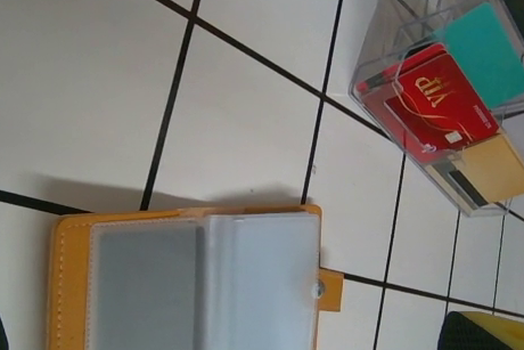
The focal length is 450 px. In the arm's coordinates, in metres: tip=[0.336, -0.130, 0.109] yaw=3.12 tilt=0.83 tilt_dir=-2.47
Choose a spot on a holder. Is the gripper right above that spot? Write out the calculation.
Holder: at (185, 325)
Spot straight below the gripper: (67, 271)
Error right in the picture ≈ 0.054 m
Error up in the picture ≈ -0.031 m
Picture right, in the arm's axes = (cos(yaw), sin(yaw)) = (cos(3.12), sin(3.12)) = (-1.000, 0.022)
Picture up, in the arm's axes = (-sin(yaw), cos(yaw)) = (-0.022, -1.000)
Move = error right × picture right + error up × picture up = 0.054 × (-1.000, 0.022) + (-0.031) × (-0.022, -1.000) = (-0.053, 0.032) m
New position = tip + move = (0.336, -0.130) + (-0.053, 0.032) = (0.283, -0.098) m
Distance to move = √((-0.053)² + 0.032²) = 0.062 m
Lined up (within 0.02 m)? 0.062 ≥ 0.02, so no
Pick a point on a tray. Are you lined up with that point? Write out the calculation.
Tray: at (406, 6)
Spot straight below the gripper: (67, 271)
Error right in the picture ≈ 0.253 m
Error up in the picture ≈ 0.160 m
Picture right, in the arm's axes = (cos(yaw), sin(yaw)) = (cos(3.12), sin(3.12)) = (-1.000, 0.022)
Picture up, in the arm's axes = (-sin(yaw), cos(yaw)) = (-0.022, -1.000)
Move = error right × picture right + error up × picture up = 0.253 × (-1.000, 0.022) + 0.160 × (-0.022, -1.000) = (-0.257, -0.154) m
New position = tip + move = (0.336, -0.130) + (-0.257, -0.154) = (0.079, -0.284) m
Distance to move = √((-0.257)² + (-0.154)²) = 0.300 m
Lined up (within 0.02 m)? 0.300 ≥ 0.02, so no
